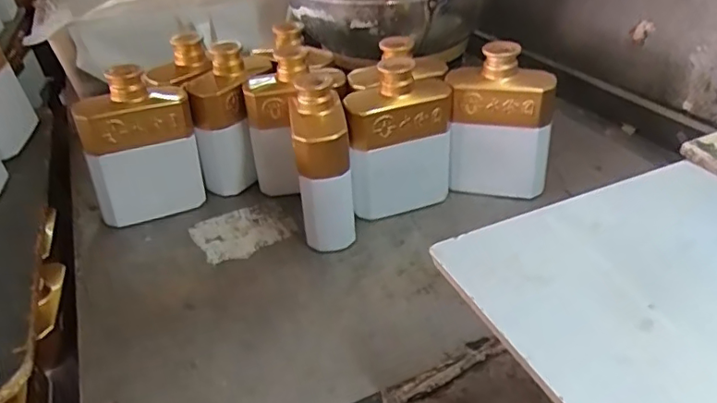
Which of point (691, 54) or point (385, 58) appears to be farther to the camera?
point (691, 54)

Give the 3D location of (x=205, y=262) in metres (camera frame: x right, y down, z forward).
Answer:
(-0.158, 0.063, 0.581)

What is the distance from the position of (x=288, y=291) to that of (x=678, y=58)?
0.526 m

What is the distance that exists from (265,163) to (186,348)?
253 millimetres

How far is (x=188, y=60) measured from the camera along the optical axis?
0.644 metres

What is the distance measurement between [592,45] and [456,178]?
10.86 inches

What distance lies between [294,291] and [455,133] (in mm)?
227

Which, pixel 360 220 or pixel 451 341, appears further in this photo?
pixel 360 220

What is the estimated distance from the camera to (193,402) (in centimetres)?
43.4

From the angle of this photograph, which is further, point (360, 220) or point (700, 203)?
point (360, 220)

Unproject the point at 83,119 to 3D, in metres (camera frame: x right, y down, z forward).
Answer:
(-0.285, -0.085, 0.582)

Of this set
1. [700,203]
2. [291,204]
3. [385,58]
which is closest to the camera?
[700,203]

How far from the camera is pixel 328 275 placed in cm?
54.8

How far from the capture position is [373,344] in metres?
0.472

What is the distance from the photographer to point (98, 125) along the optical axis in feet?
1.916

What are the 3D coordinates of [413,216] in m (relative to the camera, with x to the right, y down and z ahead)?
(0.060, 0.017, 0.618)

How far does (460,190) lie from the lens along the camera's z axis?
0.617 meters

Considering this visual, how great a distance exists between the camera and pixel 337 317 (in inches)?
19.81

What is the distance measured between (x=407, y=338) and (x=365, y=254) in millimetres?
115

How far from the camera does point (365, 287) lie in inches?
20.91

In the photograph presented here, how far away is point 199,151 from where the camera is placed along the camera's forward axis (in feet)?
2.122

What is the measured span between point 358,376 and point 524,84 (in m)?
0.322

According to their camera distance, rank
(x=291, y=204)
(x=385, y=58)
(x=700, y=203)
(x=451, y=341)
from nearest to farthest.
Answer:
(x=700, y=203) → (x=451, y=341) → (x=385, y=58) → (x=291, y=204)
